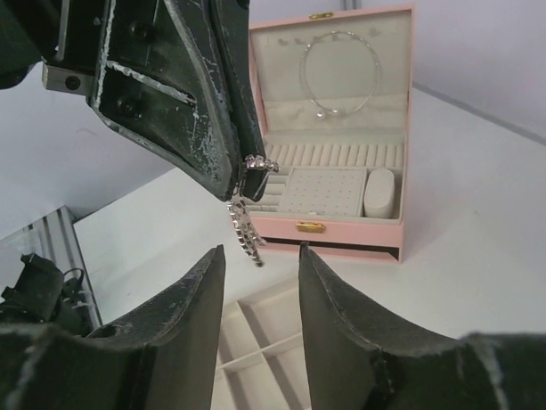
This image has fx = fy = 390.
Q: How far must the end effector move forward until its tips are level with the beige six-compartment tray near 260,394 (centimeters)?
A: 3 centimeters
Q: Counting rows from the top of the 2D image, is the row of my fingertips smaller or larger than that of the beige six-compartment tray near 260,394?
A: smaller
